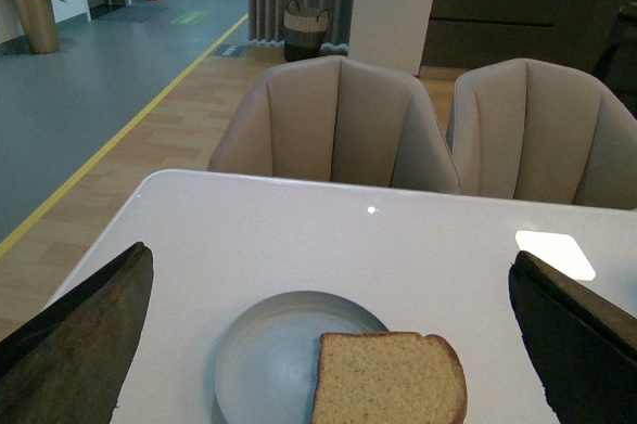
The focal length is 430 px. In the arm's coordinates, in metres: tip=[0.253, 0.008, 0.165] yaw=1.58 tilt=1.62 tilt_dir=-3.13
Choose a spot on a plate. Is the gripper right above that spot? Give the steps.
Plate: pixel (269, 352)
Spot straight below the gripper: below the picture
Offset right in the picture: about -0.019 m
Offset up in the picture: about 0.249 m
Picture right, in the arm's axes = (cos(yaw), sin(yaw)) = (cos(1.58), sin(1.58)) = (-0.009, 1.000)
Picture up, in the arm's axes = (-sin(yaw), cos(yaw)) = (-1.000, -0.009)
Move = offset right * picture right + offset up * picture up = -0.019 * (-0.009, 1.000) + 0.249 * (-1.000, -0.009) = (-0.249, -0.021) m
Target = tip + move = (0.253, 0.008) + (-0.249, -0.021) = (0.004, -0.013) m
Distance to move = sqrt((-0.249)^2 + (-0.021)^2) = 0.250 m
Lined up (within 0.02 m)? 0.250 >= 0.02, so no
